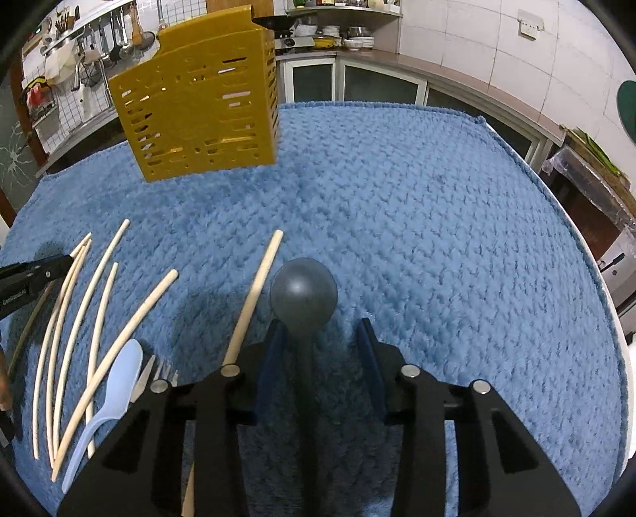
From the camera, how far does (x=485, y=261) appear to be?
15.0 cm

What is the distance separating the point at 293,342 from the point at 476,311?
4.41 inches

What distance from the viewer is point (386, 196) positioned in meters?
0.19

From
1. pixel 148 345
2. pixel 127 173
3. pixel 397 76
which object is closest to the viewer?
pixel 148 345

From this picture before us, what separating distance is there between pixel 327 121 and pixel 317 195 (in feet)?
0.52

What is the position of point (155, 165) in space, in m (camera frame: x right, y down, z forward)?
(-0.168, -0.099, 0.197)

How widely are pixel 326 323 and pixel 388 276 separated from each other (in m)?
0.05

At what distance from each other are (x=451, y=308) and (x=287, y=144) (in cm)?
21.8

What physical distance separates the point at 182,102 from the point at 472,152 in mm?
332

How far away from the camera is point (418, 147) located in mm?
243

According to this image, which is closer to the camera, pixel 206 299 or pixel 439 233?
pixel 206 299

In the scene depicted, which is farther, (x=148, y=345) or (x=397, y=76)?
(x=397, y=76)

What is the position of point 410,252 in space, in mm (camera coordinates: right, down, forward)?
(60, -6, 154)

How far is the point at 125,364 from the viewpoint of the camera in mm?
96

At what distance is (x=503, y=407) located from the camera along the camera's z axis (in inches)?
2.00

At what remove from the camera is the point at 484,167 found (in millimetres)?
230

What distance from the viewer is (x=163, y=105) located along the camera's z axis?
0.486 ft

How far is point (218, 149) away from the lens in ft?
0.64

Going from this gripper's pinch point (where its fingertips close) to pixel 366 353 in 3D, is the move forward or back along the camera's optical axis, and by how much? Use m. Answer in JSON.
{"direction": "back", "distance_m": 0.032}

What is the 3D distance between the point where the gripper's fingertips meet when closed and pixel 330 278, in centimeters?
2.8

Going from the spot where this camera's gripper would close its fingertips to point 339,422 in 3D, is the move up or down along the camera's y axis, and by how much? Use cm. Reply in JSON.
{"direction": "down", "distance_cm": 3.9}

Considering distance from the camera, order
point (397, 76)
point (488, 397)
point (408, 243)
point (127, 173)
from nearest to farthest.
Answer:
point (488, 397) < point (408, 243) < point (127, 173) < point (397, 76)

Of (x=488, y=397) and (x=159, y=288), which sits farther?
(x=159, y=288)

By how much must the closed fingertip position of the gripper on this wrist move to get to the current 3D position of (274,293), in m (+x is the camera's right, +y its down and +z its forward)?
(-0.025, -0.019, 0.000)

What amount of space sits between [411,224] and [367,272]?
5.6 centimetres

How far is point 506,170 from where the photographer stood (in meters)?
0.23

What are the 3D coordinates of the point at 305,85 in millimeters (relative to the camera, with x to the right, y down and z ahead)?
(-68, -878, 995)
